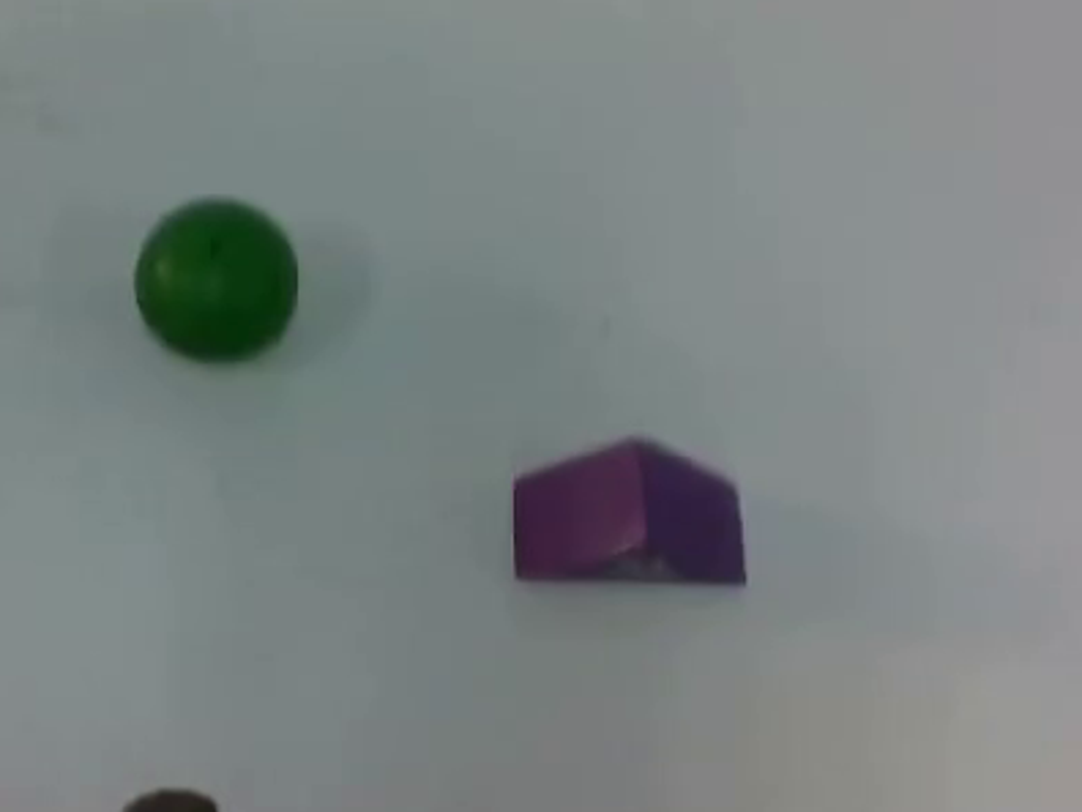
[request] If you guide a person facing the camera toward the green ball by clock directions, with 12 straight ahead, is it closer to 3 o'clock or 9 o'clock?
[reply] 3 o'clock
[request] Which side edge of the image does the green ball fail to be nearer to than the purple block at (x=629, y=509), left or right?
[reply] right
